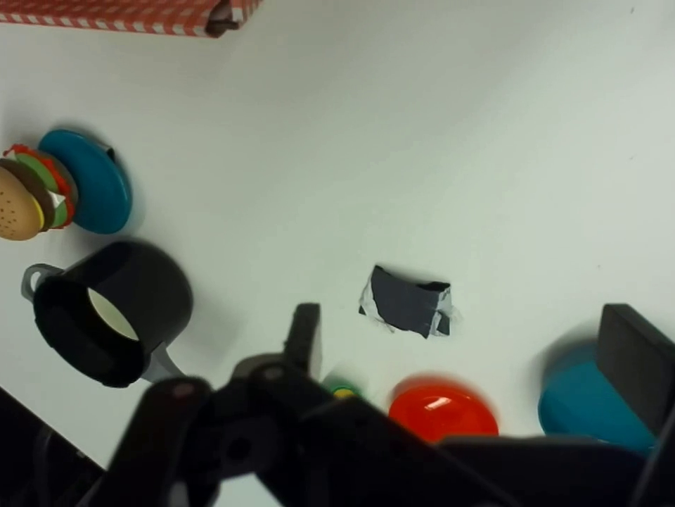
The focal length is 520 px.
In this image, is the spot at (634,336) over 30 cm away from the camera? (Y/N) N.
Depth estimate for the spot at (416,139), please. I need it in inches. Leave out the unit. 13.4
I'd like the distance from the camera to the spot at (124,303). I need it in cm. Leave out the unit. 42.9
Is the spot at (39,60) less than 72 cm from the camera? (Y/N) Y.
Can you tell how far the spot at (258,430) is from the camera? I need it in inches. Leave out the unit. 4.5
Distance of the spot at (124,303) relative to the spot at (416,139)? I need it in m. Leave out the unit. 0.270
